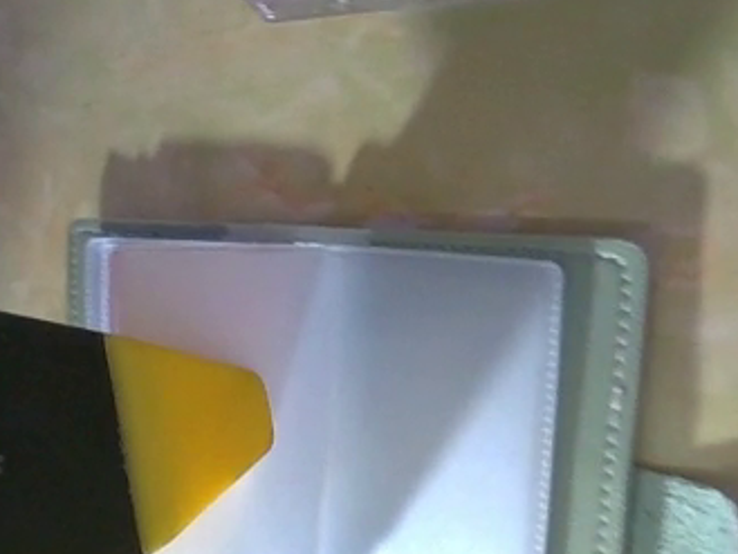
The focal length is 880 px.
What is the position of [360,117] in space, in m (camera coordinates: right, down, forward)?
(-0.002, -0.035, 0.195)

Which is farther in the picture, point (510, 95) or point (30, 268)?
point (30, 268)

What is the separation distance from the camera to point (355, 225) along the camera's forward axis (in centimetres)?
19.7

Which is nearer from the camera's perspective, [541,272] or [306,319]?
[541,272]

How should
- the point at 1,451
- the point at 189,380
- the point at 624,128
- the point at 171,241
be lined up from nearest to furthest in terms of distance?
the point at 1,451 → the point at 189,380 → the point at 624,128 → the point at 171,241

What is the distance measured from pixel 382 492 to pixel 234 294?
58 mm

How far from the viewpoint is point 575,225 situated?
16.9cm

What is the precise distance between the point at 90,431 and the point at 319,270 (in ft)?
0.249

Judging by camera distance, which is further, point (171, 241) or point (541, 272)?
point (171, 241)

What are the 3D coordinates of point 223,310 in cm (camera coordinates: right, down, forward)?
(-3.5, 0.8, 20.7)

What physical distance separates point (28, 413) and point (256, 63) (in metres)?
0.115

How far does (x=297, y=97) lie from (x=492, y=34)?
0.050 m

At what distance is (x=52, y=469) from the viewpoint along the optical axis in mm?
125

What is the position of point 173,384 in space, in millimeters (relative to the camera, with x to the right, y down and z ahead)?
(-32, 18, 139)

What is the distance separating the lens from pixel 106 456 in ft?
0.424

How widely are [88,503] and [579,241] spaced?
0.324 feet

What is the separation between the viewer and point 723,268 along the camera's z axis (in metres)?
0.155

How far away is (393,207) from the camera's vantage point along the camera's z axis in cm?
19.1

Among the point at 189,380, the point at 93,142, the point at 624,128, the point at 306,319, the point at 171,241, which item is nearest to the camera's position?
the point at 189,380

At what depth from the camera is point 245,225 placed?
21.5 centimetres

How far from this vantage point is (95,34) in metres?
0.244

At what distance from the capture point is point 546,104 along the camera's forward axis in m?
0.172

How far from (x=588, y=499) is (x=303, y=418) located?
6.5 centimetres
